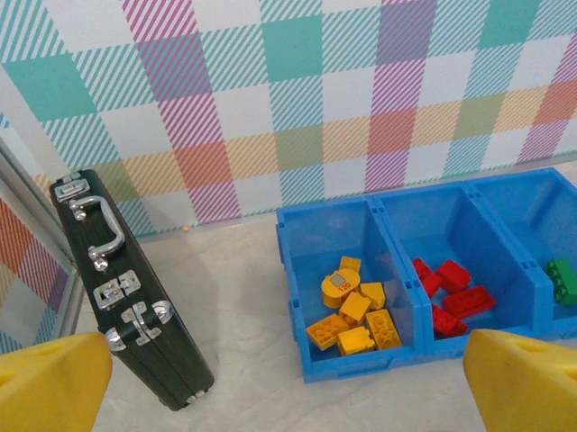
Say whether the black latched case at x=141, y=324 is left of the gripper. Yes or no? Yes
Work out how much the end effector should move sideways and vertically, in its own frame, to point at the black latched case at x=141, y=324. The in-plane displacement from the gripper axis to the black latched case at x=141, y=324 amounts to 12.9 centimetres left and 15.4 centimetres down.
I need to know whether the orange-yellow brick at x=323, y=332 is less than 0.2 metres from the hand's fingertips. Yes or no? No
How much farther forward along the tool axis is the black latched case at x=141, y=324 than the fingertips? About 17.6 centimetres, forward only.
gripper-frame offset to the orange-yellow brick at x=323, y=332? It's 5.6 centimetres right, 29.0 centimetres down and 30.5 centimetres forward.
